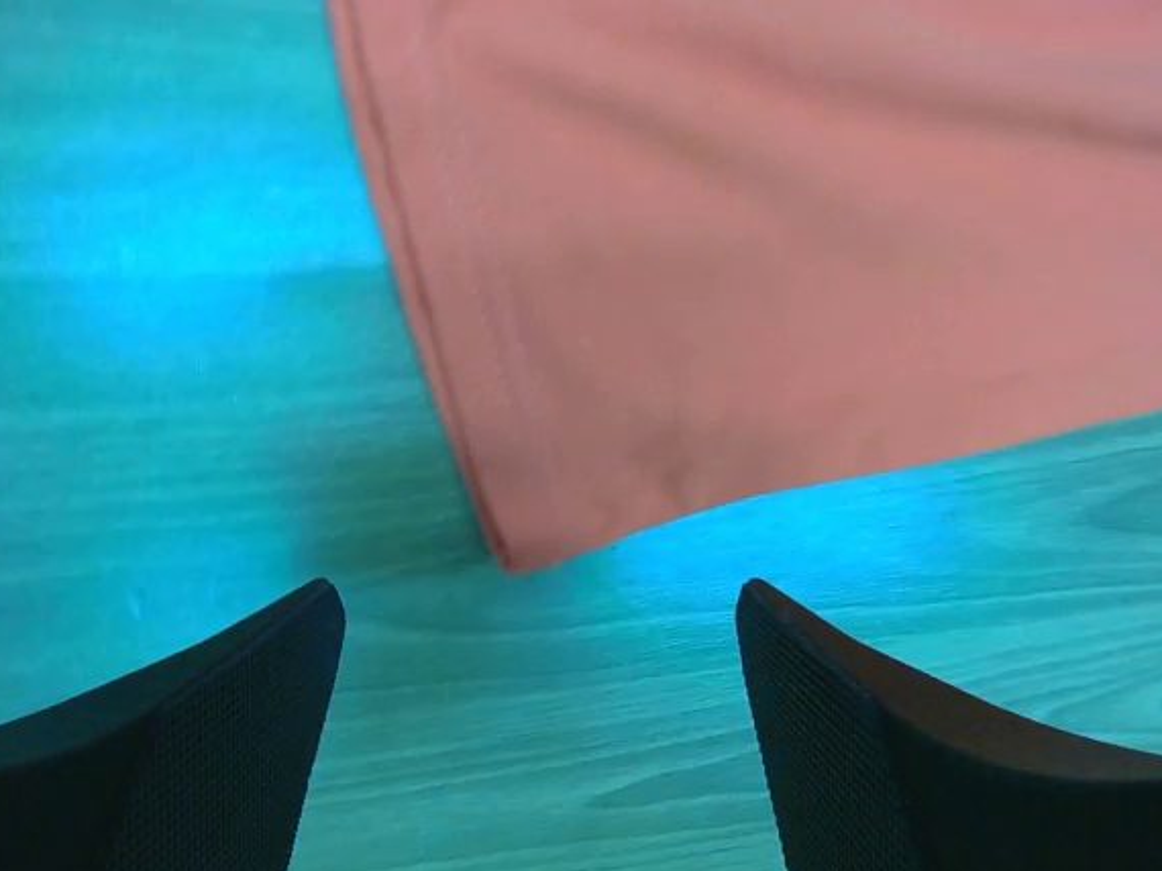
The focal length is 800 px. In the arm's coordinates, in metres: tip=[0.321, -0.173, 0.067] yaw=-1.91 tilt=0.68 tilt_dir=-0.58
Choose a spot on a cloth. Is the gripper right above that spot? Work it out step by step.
Cloth: at (728, 249)
Spot straight below the gripper: (502, 529)
Offset right in the picture ≈ 0.057 m
Offset up in the picture ≈ 0.068 m
Picture right, in the arm's axes = (cos(yaw), sin(yaw)) = (cos(-1.91), sin(-1.91)) = (-0.333, -0.943)
Picture up, in the arm's axes = (-sin(yaw), cos(yaw)) = (0.943, -0.333)
Move = offset right × picture right + offset up × picture up = 0.057 × (-0.333, -0.943) + 0.068 × (0.943, -0.333) = (0.045, -0.076) m
Goal = tip + move = (0.321, -0.173) + (0.045, -0.076) = (0.366, -0.249) m
Distance to move = √(0.045² + (-0.076)²) = 0.088 m
Lined up (within 0.02 m)? 0.088 ≥ 0.02, so no
